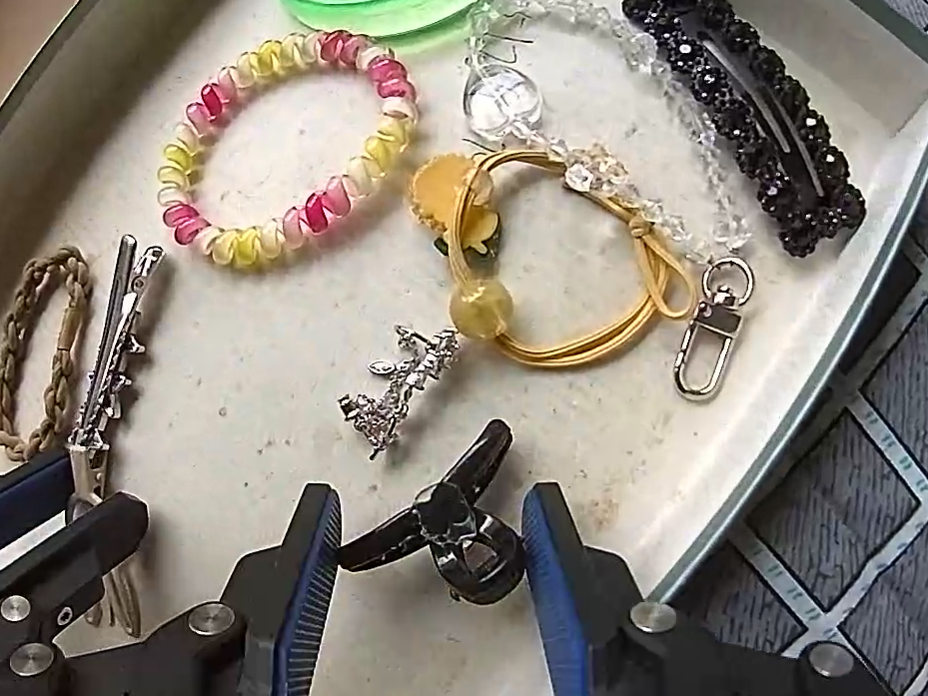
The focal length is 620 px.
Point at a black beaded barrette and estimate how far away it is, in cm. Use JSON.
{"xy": [745, 118], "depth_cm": 12.3}
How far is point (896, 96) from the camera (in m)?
0.113
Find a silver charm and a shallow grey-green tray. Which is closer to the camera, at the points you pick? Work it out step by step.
Silver charm: at (406, 387), depth ≈ 13.5 cm
Shallow grey-green tray: at (885, 258), depth ≈ 9.2 cm
Compare the depths: 9.2 < 13.5
Closer: shallow grey-green tray
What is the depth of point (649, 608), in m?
0.080
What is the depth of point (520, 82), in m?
0.141
